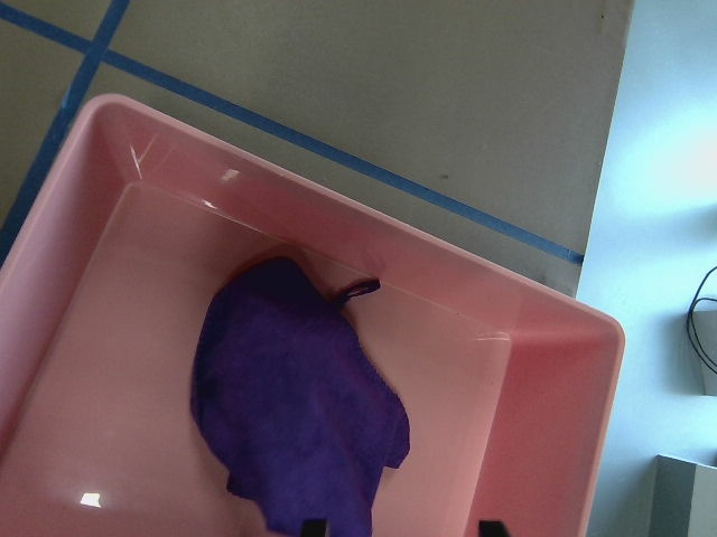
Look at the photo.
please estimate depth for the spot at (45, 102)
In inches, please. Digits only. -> 13.0
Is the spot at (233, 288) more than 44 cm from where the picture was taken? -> No.
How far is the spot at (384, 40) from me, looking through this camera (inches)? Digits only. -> 16.4
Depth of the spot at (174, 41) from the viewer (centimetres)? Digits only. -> 36.2
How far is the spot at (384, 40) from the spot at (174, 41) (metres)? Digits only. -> 0.161
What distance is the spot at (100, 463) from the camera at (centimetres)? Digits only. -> 31.0
